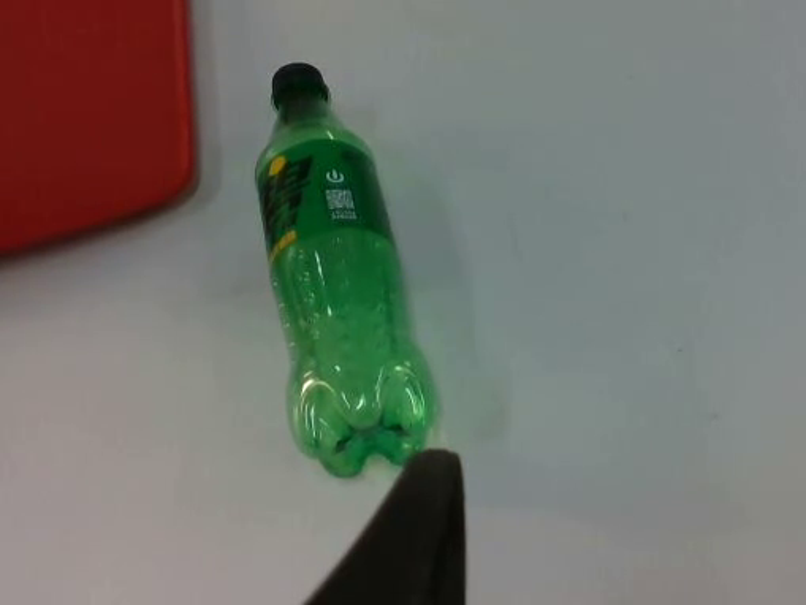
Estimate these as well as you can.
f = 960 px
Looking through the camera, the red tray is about 624 millimetres away.
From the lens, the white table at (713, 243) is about 506 millimetres away.
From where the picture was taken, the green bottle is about 426 millimetres away.
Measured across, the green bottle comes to 59 millimetres.
